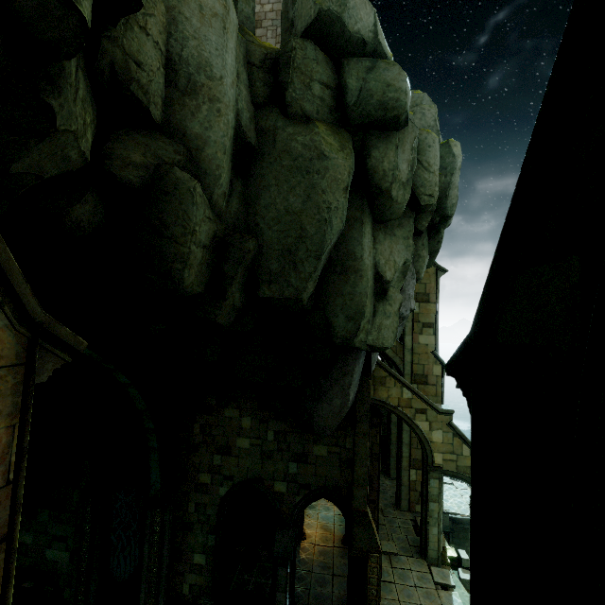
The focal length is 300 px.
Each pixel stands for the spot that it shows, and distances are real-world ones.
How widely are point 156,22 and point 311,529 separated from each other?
21699 mm

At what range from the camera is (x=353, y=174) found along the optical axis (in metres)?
9.25

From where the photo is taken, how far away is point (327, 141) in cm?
862

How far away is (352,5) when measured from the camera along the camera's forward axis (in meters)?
8.46

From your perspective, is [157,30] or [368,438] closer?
[157,30]

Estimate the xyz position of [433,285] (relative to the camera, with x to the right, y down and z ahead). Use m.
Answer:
(8.70, -1.10, 20.11)

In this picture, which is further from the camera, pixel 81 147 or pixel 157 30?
pixel 157 30

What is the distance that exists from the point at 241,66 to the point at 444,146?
9544 mm

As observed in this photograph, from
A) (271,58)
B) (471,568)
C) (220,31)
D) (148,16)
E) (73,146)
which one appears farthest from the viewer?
(271,58)

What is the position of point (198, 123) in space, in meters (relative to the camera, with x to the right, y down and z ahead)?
(-2.37, -4.11, 6.93)

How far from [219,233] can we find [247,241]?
0.71m

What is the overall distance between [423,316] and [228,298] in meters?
15.6

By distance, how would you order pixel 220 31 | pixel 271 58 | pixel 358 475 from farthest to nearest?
pixel 358 475 → pixel 271 58 → pixel 220 31

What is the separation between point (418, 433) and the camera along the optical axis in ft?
51.1

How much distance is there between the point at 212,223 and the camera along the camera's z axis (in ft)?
24.1

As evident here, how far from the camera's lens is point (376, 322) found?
10898 millimetres

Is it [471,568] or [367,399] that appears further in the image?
[367,399]

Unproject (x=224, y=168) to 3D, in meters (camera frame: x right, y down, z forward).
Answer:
(-1.94, -3.33, 7.53)

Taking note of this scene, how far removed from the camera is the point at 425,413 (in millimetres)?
15625

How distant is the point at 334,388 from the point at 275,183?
7419 mm

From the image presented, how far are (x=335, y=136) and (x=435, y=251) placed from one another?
26.8 ft

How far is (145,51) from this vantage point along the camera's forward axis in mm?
5605

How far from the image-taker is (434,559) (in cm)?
1499
